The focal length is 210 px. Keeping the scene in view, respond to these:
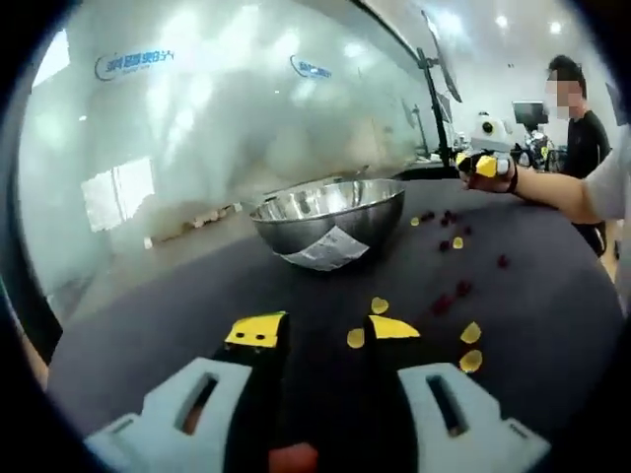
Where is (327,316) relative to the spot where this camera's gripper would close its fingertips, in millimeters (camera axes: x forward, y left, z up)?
(55, -8, -32)

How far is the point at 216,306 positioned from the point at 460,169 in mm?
387

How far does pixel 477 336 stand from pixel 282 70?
0.823m

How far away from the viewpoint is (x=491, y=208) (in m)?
0.330

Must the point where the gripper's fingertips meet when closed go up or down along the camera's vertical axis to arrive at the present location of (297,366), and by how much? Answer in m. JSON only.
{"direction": "down", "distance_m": 0.052}

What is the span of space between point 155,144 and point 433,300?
0.569m

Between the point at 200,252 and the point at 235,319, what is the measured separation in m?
0.330

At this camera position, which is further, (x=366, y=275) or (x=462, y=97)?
(x=462, y=97)

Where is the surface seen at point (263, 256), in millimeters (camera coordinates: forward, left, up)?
(351, 101, -51)

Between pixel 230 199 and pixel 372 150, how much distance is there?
0.823 metres

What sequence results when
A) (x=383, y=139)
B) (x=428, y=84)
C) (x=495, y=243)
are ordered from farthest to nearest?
(x=383, y=139), (x=428, y=84), (x=495, y=243)

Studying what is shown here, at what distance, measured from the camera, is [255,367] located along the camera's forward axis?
0.198ft

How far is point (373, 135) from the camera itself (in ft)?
3.461

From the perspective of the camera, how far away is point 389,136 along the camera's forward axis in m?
1.216

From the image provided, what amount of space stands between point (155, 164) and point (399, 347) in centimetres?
52.8

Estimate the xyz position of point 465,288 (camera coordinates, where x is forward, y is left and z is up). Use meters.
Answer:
(0.159, -0.139, -0.059)

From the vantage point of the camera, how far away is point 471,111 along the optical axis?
2.517 meters

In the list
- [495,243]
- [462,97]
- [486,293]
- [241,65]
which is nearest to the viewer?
[486,293]

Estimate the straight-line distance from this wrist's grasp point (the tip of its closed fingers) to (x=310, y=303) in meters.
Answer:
0.085

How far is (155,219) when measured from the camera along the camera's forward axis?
1.296 ft

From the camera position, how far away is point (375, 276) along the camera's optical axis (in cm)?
22.7

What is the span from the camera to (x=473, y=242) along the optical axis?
0.766 feet

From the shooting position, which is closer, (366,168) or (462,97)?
(366,168)

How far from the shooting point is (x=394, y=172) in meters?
1.302

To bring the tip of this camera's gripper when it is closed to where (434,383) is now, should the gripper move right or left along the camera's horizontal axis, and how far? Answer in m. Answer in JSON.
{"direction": "right", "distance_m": 0.044}

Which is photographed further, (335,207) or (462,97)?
(462,97)

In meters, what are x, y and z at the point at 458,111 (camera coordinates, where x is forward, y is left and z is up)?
(2.700, -2.456, 2.065)
